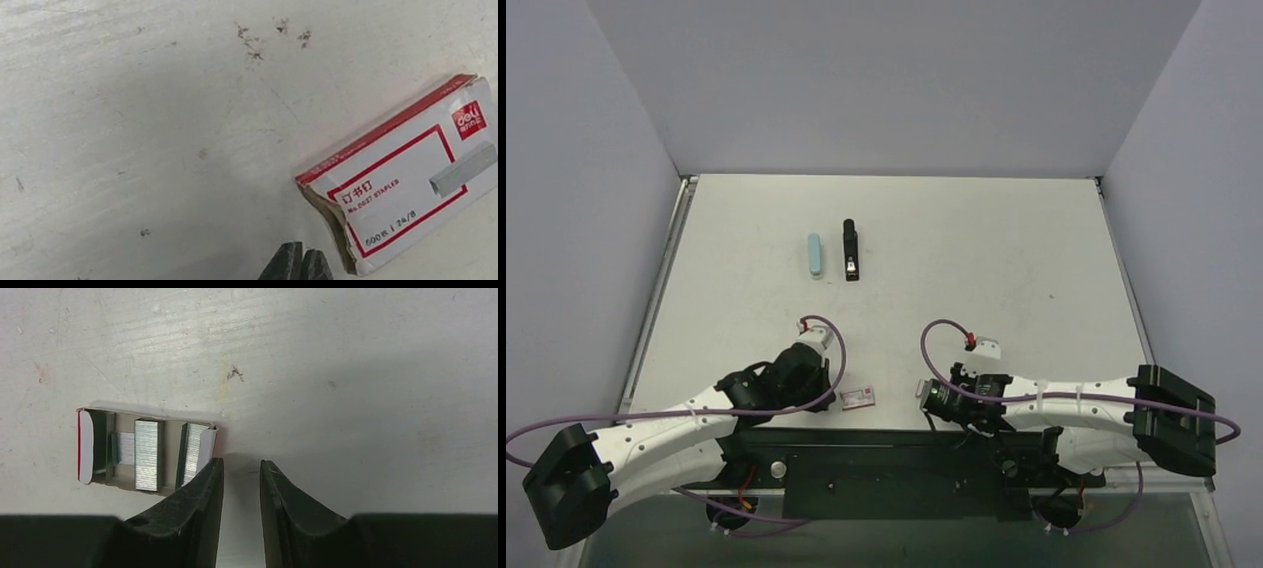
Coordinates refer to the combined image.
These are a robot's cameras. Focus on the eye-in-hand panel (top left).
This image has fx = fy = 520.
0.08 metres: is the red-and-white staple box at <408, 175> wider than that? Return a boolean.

false

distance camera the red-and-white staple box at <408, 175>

0.164 metres

